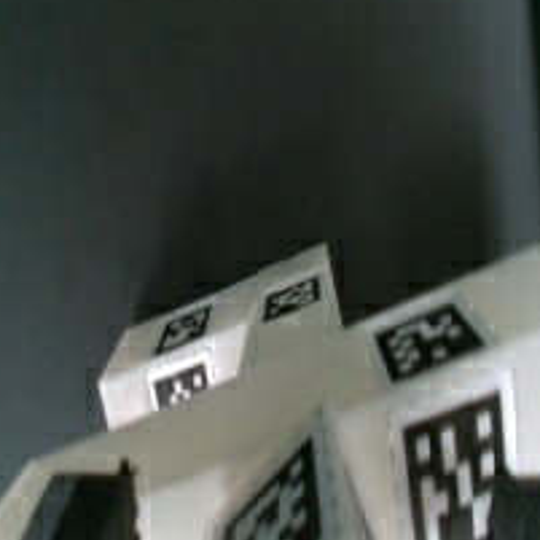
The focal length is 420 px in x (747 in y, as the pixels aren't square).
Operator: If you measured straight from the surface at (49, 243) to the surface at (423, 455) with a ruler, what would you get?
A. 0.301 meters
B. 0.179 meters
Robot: B
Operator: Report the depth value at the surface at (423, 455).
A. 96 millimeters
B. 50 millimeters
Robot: A
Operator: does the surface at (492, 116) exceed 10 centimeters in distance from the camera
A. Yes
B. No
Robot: A
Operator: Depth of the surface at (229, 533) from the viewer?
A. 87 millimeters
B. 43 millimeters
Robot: A
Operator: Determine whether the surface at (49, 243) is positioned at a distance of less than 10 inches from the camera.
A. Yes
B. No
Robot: A
